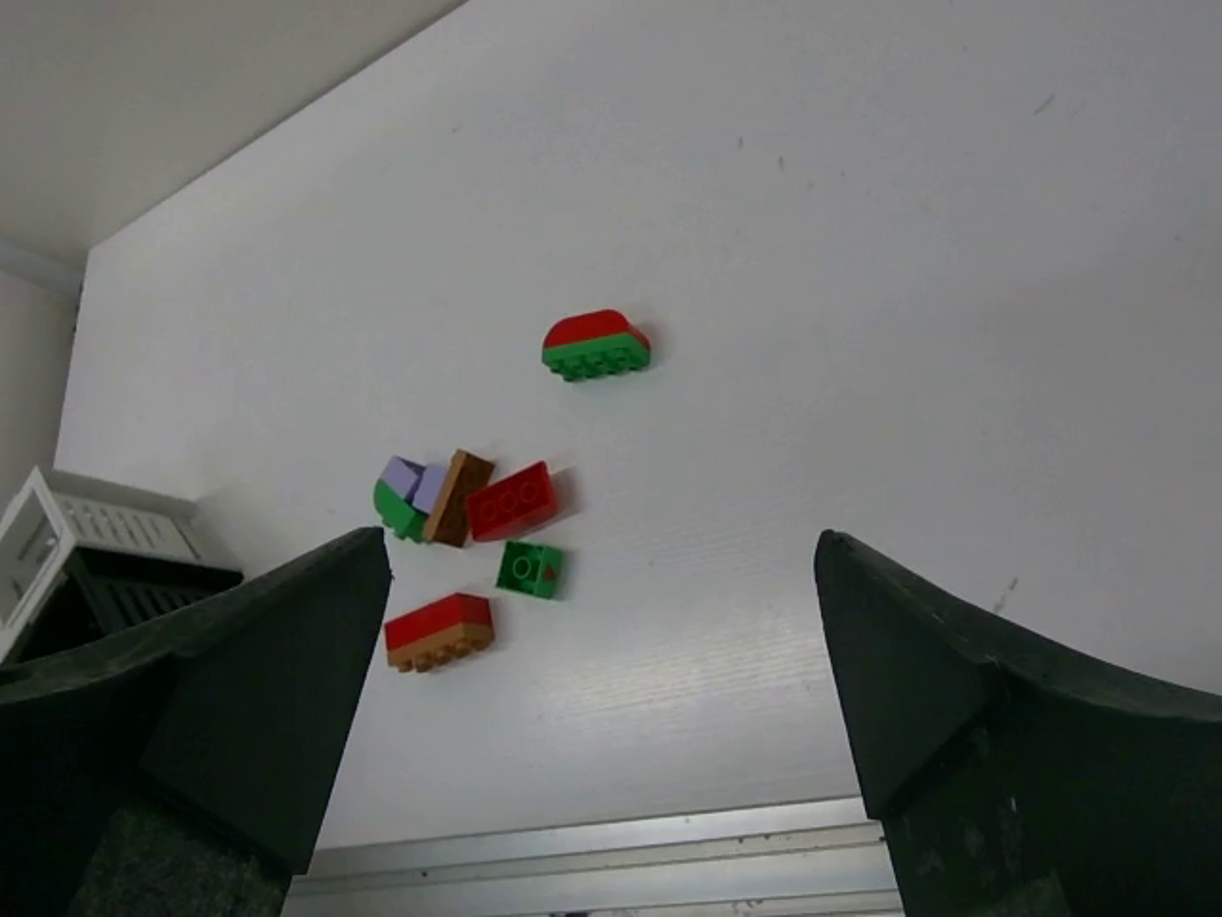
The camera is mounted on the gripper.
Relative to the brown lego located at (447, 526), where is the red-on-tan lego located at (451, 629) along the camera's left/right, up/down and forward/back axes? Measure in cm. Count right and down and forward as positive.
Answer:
[1.0, 6.1, -3.4]
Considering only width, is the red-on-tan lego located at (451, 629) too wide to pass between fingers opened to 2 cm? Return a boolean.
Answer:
true
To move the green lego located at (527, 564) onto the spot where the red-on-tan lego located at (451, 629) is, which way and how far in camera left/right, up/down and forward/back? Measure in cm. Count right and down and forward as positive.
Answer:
[-4.7, 4.0, -0.6]
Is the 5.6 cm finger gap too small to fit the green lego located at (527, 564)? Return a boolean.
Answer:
false
